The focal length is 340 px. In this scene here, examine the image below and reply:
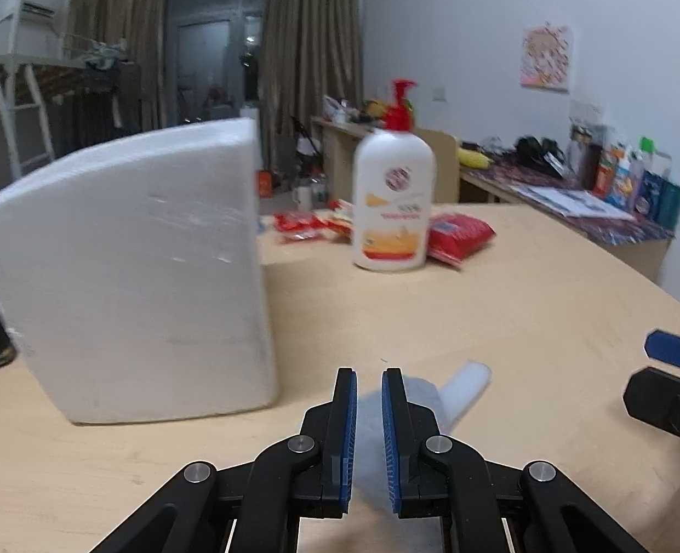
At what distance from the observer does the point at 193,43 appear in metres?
2.731

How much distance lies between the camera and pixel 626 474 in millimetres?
129

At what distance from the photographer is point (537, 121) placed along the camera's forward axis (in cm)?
117.7

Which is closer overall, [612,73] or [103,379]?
[103,379]

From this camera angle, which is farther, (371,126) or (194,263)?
(371,126)

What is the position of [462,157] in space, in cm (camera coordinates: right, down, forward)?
(36.6, -36.6, 93.3)

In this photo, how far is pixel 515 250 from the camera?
423 millimetres

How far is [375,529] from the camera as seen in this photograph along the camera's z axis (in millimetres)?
132

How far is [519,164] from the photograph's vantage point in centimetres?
111.0

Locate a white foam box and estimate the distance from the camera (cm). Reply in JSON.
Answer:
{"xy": [135, 266], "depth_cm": 13.4}

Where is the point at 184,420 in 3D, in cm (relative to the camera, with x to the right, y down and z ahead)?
(-10.3, 9.2, 18.9)

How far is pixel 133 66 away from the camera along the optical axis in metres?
2.357

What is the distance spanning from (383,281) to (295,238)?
5.60 inches

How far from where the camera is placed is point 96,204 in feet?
0.378

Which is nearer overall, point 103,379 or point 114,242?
point 114,242

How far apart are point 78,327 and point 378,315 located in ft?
0.762

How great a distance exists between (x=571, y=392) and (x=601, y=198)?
92.8cm

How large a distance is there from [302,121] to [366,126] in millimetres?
1347
